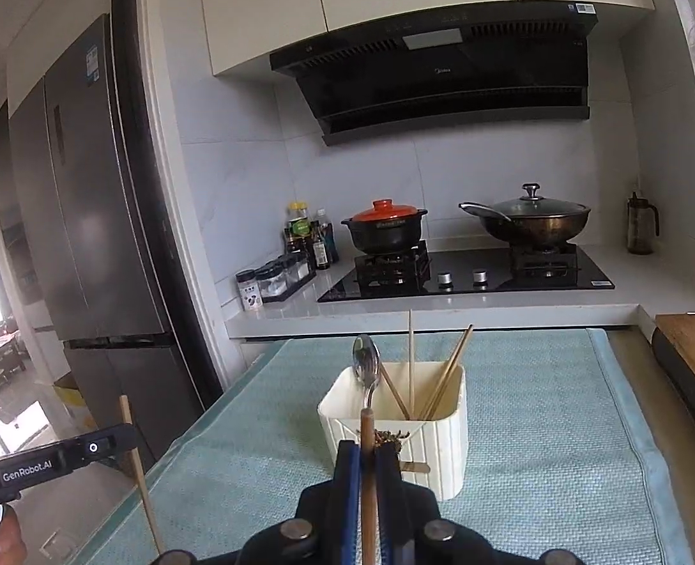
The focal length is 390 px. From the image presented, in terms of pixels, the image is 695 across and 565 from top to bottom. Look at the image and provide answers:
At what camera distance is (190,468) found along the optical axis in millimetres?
550

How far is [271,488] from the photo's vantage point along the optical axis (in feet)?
1.584

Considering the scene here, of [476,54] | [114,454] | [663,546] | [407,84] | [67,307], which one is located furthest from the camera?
[67,307]

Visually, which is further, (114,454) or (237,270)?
(237,270)

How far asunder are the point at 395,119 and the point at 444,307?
0.700 m

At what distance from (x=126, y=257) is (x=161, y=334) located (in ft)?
0.847

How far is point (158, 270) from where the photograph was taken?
1.002 meters

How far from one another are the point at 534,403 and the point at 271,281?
794mm

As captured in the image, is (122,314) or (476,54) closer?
(476,54)

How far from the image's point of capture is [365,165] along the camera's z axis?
4.529ft

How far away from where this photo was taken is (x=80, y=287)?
120.3 centimetres

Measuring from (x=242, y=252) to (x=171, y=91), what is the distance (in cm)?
53.2

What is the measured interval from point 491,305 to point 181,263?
759mm

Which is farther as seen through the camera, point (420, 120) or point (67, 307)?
point (67, 307)

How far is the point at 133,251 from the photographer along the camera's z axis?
1026 millimetres

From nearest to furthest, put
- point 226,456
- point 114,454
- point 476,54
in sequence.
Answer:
point 114,454, point 226,456, point 476,54

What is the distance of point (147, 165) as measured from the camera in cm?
90.2

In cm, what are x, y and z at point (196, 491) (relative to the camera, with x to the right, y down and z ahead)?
(-23.2, 30.1, 49.6)

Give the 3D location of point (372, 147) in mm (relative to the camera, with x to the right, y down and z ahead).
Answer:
(83, -485, 1355)

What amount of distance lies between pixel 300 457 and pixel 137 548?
0.284m

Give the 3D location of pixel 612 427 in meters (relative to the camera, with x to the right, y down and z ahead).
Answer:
(0.383, 0.193, 0.444)

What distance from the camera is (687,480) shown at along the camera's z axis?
0.987 ft

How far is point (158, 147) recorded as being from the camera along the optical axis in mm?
874
